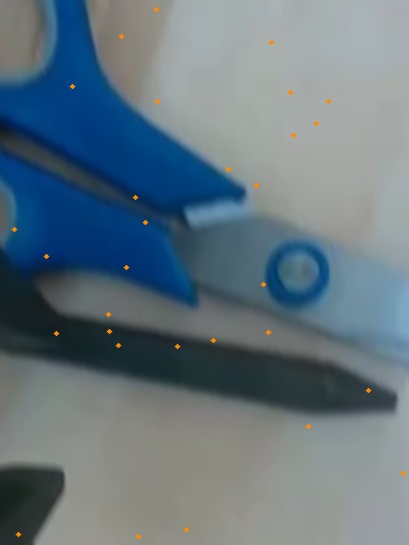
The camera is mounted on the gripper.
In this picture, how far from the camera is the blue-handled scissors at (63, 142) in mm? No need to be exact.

125 mm

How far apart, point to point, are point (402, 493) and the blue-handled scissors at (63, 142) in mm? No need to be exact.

92 mm

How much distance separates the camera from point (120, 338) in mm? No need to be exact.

122 mm

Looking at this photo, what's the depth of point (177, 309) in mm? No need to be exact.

123 mm

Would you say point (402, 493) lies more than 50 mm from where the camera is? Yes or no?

Yes

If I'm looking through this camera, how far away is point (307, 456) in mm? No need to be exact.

117 mm

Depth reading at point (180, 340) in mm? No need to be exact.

121 mm

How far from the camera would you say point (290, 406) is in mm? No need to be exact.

116 mm

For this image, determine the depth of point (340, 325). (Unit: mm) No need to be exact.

117 mm

